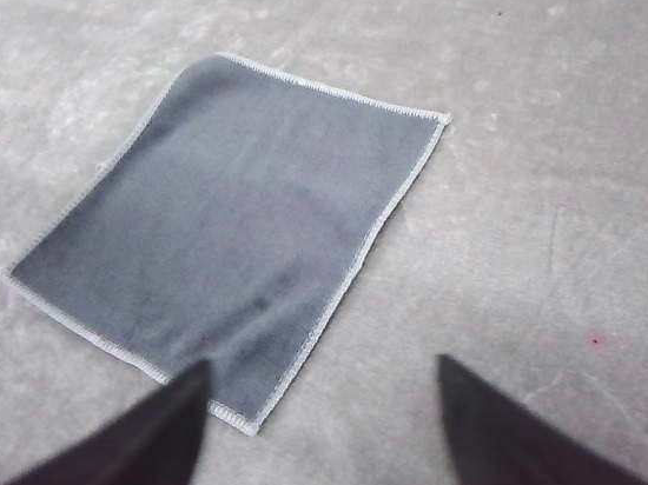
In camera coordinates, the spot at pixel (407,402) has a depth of 27 cm.
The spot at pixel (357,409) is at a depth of 28 cm.
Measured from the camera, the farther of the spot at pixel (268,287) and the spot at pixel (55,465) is the spot at pixel (268,287).
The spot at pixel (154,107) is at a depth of 46 cm.
